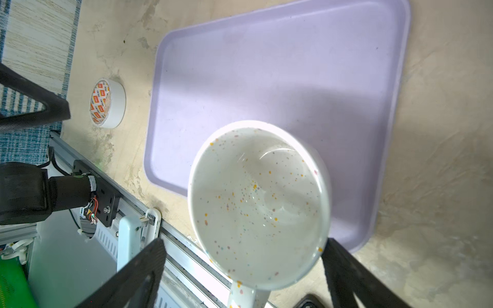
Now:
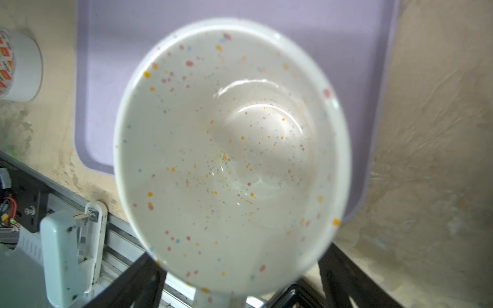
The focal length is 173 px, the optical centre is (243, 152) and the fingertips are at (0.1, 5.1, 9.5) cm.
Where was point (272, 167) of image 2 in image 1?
[293, 198]
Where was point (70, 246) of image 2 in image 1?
[136, 242]
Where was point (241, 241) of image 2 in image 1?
[263, 255]
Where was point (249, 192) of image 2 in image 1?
[273, 217]
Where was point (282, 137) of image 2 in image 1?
[301, 174]
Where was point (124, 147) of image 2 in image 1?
[194, 184]
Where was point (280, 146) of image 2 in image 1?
[300, 181]
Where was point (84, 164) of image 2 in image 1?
[149, 179]
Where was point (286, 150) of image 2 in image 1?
[304, 186]
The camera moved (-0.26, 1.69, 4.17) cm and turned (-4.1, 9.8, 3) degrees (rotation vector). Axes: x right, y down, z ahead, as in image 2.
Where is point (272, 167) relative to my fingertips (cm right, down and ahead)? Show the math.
Match in image 1: (293, 198)
Lens distortion: small, but non-square pixels can throw off triangulation
Depth by eye ≈ 14.2 cm
Right of the camera = (x − centre x) × depth ÷ focal length = (272 − 243) × 14.2 ÷ 173 = 2.4 cm
Down from the camera = (y − centre y) × depth ÷ focal length = (167 − 152) × 14.2 ÷ 173 = 1.2 cm
Offset = (right, down, depth) − fingertips = (2.4, 1.2, 14.2) − (0.1, 5.1, 9.5) = (2.3, -3.9, 4.7) cm
Between the fingers? no
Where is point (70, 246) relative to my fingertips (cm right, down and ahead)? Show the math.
Match in image 1: (136, 242)
Lens distortion: small
With the camera's turn undone = (136, 242) rotated by (4.1, -9.8, -3) degrees = (100, 244)
Shift in x = 100 − 70 = 30 px
Pixels from centre = 100 − 243 = -143 px
Depth = (focal length × move right − pixels from centre × move ahead) ÷ shift = (173 × (-0.26) − (-143) × 4.17) ÷ 30 = (-44.98 − (-596.31)) ÷ 30 = 551.33 ÷ 30 = 18.4 cm
Right of the camera ≈ -18.4 cm
Down from the camera ≈ 9.3 cm
Offset = (right, down, depth) − fingertips = (-18.4, 9.3, 18.4) − (0.1, 5.1, 9.5) = (-18.5, 4.2, 8.9) cm
Between the fingers? no
